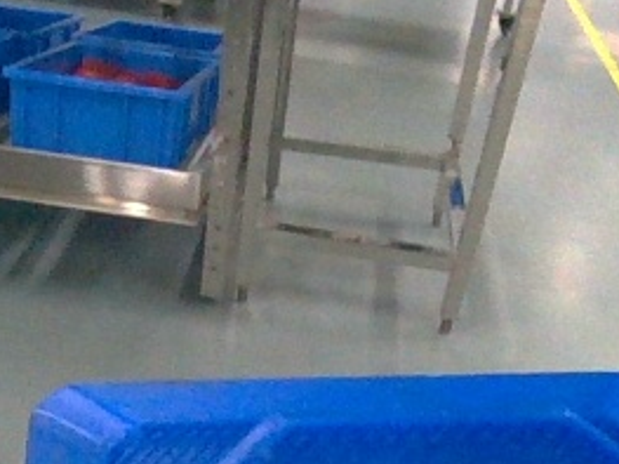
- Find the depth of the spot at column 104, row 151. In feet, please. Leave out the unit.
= 6.1
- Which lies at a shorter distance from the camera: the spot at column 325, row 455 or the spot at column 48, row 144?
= spot at column 325, row 455
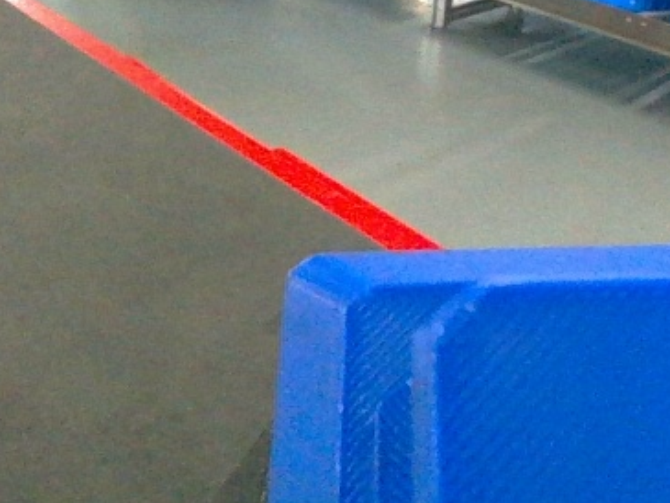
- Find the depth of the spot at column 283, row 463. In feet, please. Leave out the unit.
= 0.2
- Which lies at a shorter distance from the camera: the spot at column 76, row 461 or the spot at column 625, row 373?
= spot at column 625, row 373
